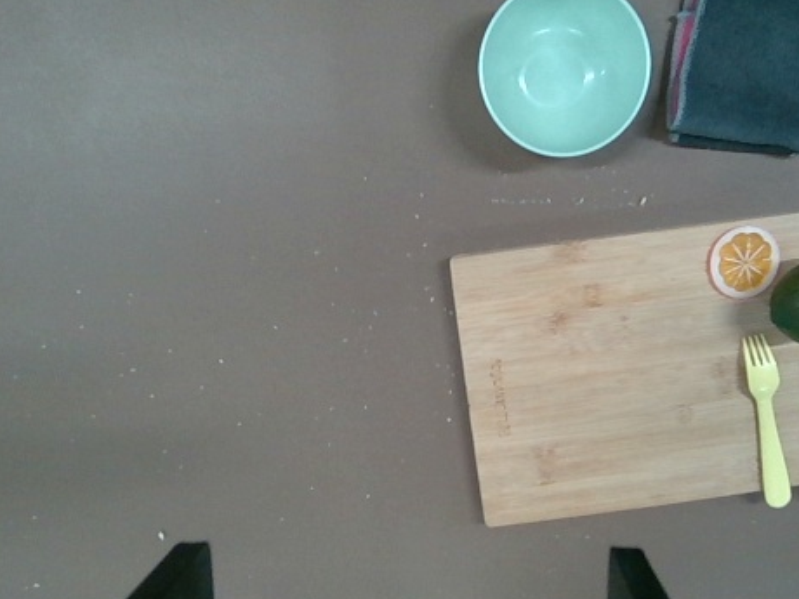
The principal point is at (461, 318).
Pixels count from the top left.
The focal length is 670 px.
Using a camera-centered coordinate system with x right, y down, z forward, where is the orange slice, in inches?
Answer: (8.9, -1.9, 21.0)
